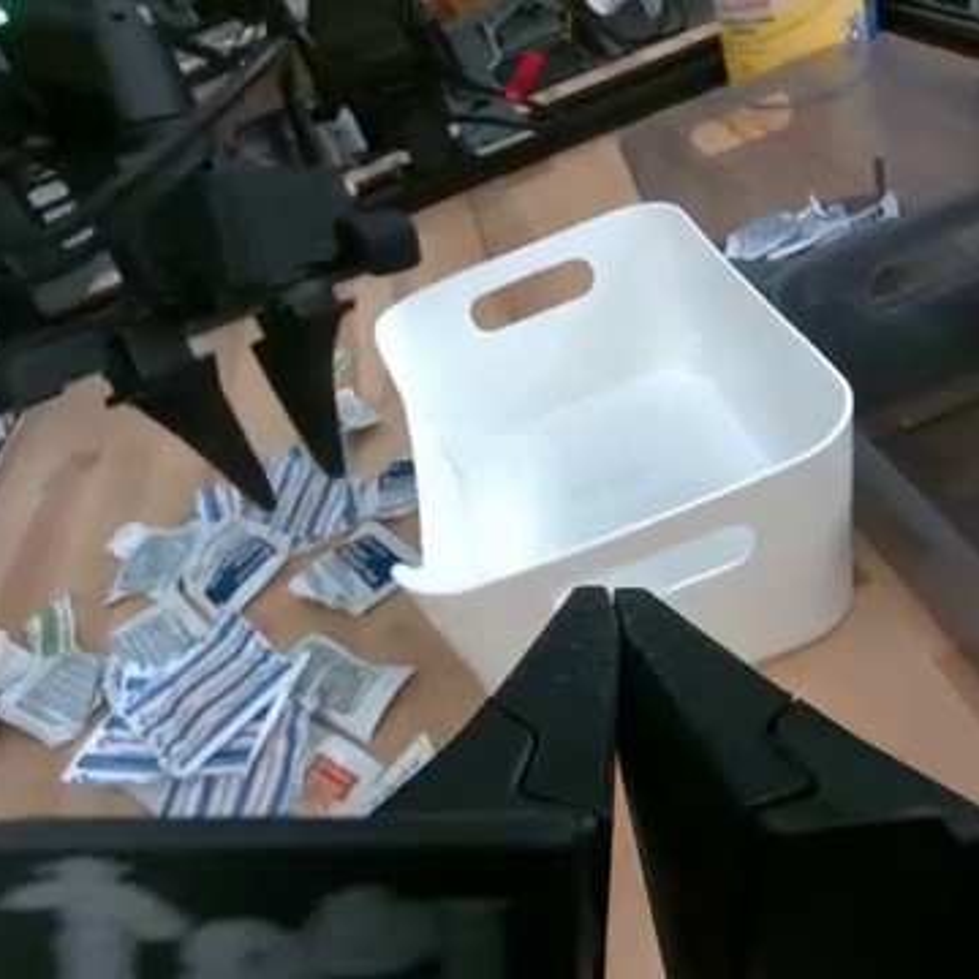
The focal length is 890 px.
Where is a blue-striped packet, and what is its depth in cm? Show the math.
Pixel: (213, 689)
Endpoints: (150, 744), (264, 640)
Apparent size = √((264 − 150)² + (744 − 640)²) = 154 px
Actual size ≈ 5.6 cm
Depth = focal length × actual size ÷ apparent size = 890 × 5.6 ÷ 154 = 32.4 cm
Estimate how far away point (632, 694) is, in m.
0.091
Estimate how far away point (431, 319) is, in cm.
38.2
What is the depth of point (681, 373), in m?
0.407
